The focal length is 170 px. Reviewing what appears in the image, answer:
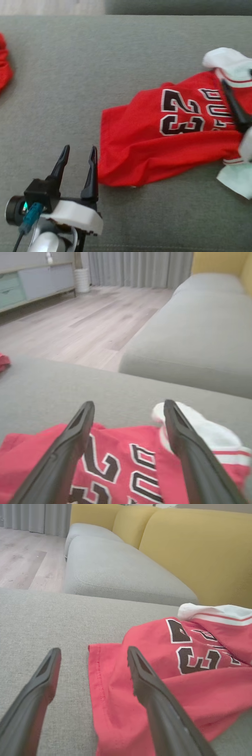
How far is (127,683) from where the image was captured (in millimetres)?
186

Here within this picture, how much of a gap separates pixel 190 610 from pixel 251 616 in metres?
0.10

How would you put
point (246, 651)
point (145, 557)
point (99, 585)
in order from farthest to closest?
point (145, 557), point (99, 585), point (246, 651)

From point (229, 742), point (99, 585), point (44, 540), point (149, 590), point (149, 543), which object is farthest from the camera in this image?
point (44, 540)

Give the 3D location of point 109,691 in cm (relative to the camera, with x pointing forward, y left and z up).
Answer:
(17.6, 1.8, -6.4)

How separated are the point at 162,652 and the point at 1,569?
1.61 metres

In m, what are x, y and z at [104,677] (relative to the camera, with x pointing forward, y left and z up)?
(0.213, 0.027, -0.060)

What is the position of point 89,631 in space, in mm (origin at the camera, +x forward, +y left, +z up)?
(286, 63, -2)

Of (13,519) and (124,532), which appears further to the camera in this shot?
(13,519)

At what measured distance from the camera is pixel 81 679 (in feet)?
0.67

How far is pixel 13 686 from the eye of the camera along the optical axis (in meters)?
0.17

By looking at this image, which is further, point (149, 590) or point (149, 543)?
point (149, 543)

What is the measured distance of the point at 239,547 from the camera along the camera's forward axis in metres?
0.72

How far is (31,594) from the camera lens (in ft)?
1.18

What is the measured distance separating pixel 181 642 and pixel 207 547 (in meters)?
0.78

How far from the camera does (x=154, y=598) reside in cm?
70.0

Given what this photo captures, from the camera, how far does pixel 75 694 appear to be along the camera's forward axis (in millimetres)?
186

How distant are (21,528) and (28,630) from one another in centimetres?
376.2

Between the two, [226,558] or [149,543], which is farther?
[149,543]

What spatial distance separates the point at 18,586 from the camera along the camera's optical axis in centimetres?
113.4

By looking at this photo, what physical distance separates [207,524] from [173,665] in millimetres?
927

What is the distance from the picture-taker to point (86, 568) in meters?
0.69

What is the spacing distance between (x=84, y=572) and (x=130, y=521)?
147.0cm
